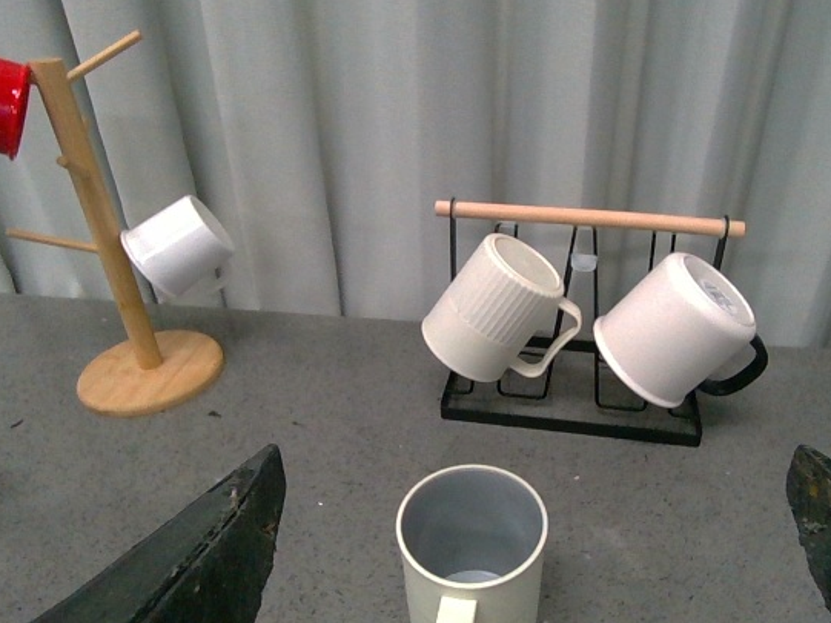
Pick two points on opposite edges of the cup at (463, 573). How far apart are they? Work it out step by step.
True size: about 7.1 cm
Opposite edges: (404, 573), (541, 573)
Size in pixels = 541 - 404 = 137 px
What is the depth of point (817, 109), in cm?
55.2
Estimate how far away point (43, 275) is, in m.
0.735
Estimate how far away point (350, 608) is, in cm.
38.6
